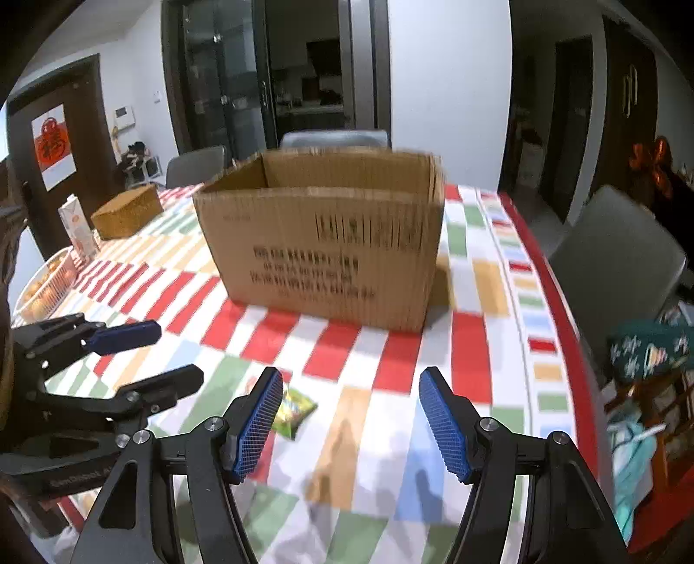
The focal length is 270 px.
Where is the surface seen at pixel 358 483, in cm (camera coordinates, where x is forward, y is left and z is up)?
(17.4, -0.6, -14.5)

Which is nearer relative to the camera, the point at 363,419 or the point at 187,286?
the point at 363,419

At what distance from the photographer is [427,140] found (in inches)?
45.75

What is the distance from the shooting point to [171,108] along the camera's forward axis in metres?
1.262

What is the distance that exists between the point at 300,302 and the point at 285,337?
4.3 centimetres

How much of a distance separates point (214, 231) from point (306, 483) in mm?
248

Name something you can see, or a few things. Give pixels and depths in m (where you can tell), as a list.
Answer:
- smaller brown box (128, 215): 0.514 m
- white basket (44, 286)
- green packet (295, 410): 0.211 m
- carton (78, 232)

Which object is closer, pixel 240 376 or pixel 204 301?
pixel 240 376

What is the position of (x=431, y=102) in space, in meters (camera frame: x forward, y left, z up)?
(1.010, -0.395, 0.966)

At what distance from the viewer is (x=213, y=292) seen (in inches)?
13.63

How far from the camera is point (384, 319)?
0.268 m

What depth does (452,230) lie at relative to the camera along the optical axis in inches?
17.10

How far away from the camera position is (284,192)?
19.5 centimetres

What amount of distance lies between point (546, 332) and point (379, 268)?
0.231 m

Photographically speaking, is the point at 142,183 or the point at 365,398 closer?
the point at 365,398

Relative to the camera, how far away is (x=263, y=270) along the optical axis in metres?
0.263

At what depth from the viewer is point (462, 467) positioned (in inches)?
2.60

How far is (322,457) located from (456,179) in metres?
1.448
